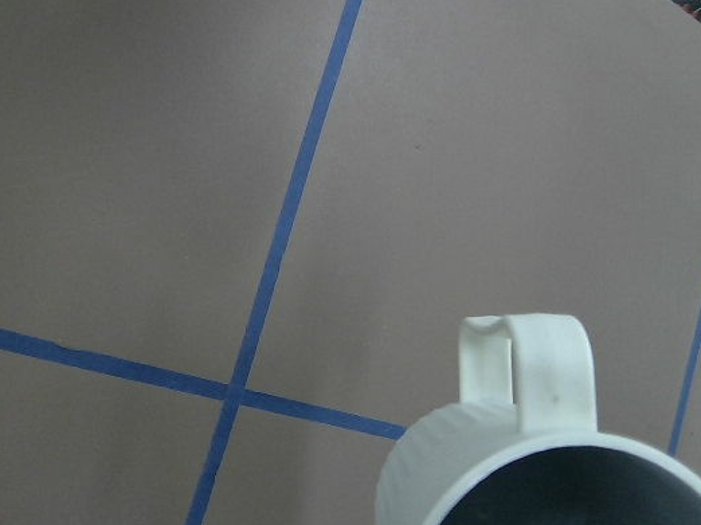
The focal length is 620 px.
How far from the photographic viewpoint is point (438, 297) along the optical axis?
0.430 metres

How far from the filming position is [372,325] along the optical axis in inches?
16.07

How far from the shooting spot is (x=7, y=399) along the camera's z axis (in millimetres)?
317

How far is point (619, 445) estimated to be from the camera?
17.2 cm

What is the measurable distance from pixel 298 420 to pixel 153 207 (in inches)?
6.11

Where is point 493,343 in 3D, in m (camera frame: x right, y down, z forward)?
(0.047, 0.026, 0.204)

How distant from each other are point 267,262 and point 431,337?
5.07 inches

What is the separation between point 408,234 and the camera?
41.9cm

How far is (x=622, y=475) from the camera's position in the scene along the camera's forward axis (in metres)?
0.201

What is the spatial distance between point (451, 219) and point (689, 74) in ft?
0.922

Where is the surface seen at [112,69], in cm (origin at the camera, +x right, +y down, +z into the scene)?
(-12.8, -10.4, 33.5)

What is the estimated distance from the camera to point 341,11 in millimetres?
393

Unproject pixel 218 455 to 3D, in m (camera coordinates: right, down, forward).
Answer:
(-0.077, 0.113, 0.365)

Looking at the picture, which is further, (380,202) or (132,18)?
(380,202)

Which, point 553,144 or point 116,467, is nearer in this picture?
point 116,467

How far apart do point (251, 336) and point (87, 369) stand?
0.298ft

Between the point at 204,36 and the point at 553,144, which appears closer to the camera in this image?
the point at 204,36

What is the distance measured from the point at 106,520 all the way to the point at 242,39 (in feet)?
0.920

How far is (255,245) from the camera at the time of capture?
1.222 feet

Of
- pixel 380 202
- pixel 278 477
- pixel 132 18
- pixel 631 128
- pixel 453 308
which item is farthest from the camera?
pixel 631 128

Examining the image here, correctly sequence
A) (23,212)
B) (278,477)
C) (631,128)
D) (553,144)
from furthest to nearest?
(631,128) → (553,144) → (278,477) → (23,212)

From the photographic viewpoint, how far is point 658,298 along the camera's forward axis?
20.79 inches

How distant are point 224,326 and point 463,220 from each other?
0.598 feet
